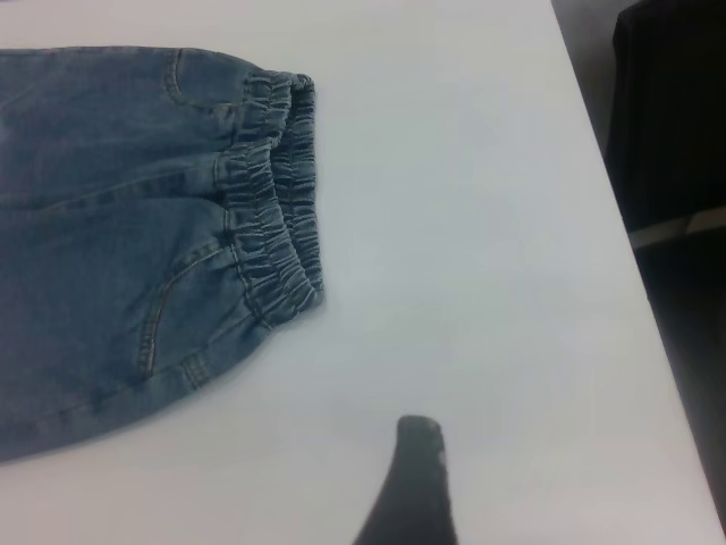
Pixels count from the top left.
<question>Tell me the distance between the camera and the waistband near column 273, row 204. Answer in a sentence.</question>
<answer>It's roughly 0.505 meters from the lens.</answer>
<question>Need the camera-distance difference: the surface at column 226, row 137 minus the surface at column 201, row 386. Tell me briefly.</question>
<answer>0.102 meters more distance.</answer>
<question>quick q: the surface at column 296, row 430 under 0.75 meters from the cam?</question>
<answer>Yes</answer>
